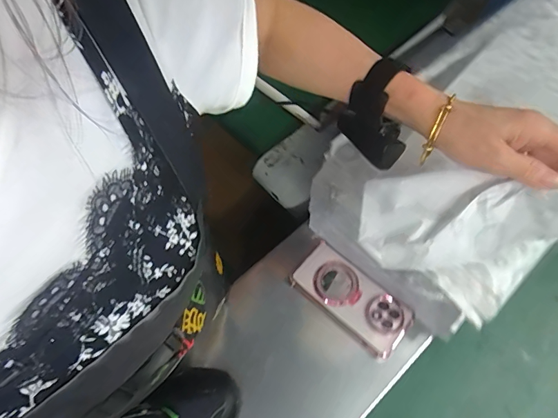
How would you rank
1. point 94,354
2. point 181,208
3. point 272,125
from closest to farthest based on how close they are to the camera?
point 94,354 < point 181,208 < point 272,125

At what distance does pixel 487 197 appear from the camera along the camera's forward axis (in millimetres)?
340

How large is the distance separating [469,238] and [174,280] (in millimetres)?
236

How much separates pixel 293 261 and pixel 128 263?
0.502 metres

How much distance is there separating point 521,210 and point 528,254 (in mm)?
190

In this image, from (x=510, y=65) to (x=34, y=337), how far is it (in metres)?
0.711

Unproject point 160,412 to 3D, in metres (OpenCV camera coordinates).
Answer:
(-0.123, 0.212, 0.430)

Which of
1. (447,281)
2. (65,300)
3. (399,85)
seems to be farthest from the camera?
(447,281)

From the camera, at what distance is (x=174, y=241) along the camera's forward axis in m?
0.264

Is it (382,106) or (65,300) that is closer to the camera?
(65,300)

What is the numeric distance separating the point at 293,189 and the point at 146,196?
0.516 m

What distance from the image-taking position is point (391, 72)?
1.170 feet

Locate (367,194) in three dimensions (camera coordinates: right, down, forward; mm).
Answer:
(80, -13, 371)

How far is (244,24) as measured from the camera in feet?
1.042

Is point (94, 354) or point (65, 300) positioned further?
point (94, 354)

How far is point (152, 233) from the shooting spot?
0.818ft

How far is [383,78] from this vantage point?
361 mm

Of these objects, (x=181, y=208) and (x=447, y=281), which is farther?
(x=447, y=281)

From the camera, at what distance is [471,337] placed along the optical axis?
0.578 m

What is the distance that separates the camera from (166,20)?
9.29 inches

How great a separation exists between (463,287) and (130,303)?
383 mm

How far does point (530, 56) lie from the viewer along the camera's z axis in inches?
26.52

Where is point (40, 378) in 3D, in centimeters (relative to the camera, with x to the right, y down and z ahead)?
(-12.8, 9.1, 22.2)
